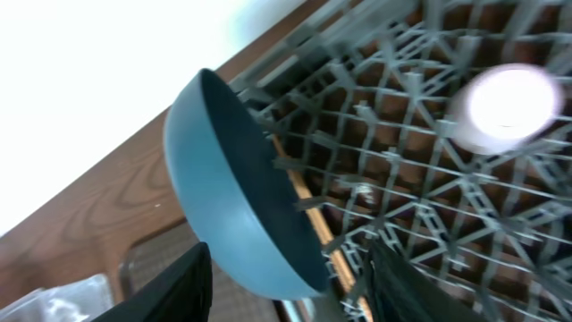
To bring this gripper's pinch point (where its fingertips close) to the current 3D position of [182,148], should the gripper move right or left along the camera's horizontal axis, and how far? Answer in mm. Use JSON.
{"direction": "left", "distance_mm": 56}

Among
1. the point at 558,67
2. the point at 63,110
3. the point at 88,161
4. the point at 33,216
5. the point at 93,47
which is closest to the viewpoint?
the point at 558,67

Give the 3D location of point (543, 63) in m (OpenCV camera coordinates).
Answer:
(0.255, -0.095, 0.282)

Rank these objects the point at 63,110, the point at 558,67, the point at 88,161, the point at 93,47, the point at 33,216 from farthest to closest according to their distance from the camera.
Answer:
the point at 33,216 → the point at 88,161 → the point at 63,110 → the point at 93,47 → the point at 558,67

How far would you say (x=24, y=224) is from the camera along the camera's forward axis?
2.329 ft

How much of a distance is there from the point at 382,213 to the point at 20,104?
48.6 centimetres

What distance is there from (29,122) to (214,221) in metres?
0.43

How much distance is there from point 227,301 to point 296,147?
0.26 m

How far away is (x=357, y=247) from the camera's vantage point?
34.6 cm

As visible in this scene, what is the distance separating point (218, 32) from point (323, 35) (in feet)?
0.54

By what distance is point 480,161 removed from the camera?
0.30 m

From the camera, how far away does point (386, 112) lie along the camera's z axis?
346mm

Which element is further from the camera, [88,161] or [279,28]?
[88,161]

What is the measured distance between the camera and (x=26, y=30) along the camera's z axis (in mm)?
301

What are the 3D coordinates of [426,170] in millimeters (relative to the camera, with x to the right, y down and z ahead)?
(161, 12, 325)

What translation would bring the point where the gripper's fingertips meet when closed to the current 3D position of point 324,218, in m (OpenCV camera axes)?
(0.053, 0.040, 0.276)

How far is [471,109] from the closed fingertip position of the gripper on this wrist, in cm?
21.3

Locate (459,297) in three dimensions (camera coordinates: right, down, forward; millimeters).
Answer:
(186, 145, 302)

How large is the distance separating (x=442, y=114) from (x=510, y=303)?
0.20 meters

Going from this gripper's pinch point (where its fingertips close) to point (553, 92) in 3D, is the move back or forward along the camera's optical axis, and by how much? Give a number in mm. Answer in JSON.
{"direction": "forward", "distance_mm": 111}

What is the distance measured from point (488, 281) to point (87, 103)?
56.0cm

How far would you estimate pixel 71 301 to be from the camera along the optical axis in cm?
58.7

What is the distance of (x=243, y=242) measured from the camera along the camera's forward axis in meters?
0.15

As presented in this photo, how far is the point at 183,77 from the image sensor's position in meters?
0.47

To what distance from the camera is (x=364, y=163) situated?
35.2 cm

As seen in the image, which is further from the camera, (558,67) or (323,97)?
(323,97)

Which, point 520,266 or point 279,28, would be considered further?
point 279,28
